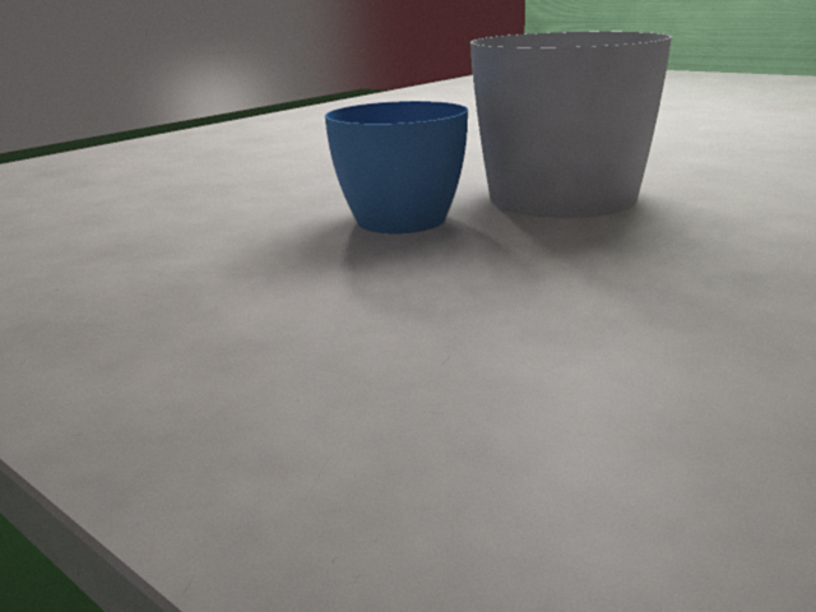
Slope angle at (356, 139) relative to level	87 degrees
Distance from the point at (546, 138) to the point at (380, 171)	10.9 cm
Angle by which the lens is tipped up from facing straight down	67 degrees
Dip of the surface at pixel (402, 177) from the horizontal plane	78 degrees
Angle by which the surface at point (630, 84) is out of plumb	5 degrees
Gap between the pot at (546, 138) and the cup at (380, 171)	1.5 cm
